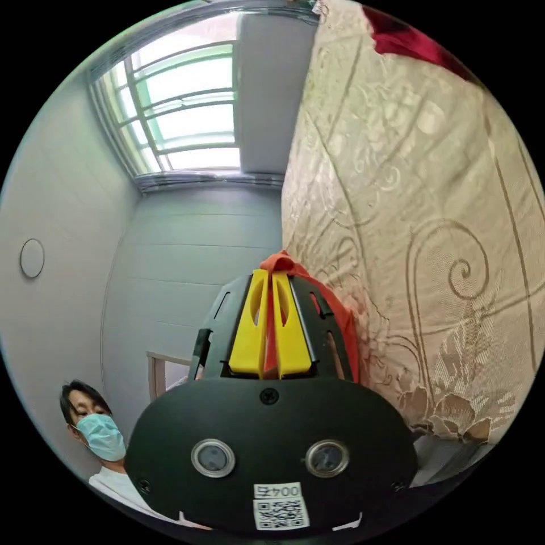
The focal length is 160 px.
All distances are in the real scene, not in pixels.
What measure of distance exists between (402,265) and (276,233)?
7.775 feet

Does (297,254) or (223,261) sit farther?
(223,261)

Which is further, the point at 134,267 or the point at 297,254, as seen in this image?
the point at 134,267

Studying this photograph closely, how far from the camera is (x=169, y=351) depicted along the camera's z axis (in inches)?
72.10

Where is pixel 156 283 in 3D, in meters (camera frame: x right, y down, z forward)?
(-1.797, 0.083, 2.060)

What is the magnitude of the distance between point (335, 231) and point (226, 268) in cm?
193.5

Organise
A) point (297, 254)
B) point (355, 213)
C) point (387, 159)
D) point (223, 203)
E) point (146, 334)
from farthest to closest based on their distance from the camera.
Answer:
point (223, 203)
point (146, 334)
point (297, 254)
point (355, 213)
point (387, 159)

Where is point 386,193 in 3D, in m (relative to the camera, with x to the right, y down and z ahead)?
(0.246, -0.183, 0.266)

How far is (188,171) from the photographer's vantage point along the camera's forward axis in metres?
2.30

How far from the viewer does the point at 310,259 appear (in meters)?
0.81

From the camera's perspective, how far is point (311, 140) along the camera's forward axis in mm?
703

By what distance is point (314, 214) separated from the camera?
0.74 metres

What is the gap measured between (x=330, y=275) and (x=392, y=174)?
39.6cm

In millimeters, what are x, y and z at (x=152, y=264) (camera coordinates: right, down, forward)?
(-1949, -213, 2128)

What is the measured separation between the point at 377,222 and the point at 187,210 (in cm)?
297.8

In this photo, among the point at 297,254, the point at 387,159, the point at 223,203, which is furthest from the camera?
the point at 223,203

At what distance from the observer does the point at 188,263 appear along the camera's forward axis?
2.19 meters

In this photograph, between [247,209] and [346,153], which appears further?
[247,209]

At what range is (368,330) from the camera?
1.080 ft

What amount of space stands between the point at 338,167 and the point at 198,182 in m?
2.92

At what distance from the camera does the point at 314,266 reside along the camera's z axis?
74.6 centimetres

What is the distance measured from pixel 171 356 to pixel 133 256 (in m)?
1.81

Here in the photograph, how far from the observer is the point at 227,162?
2267 millimetres
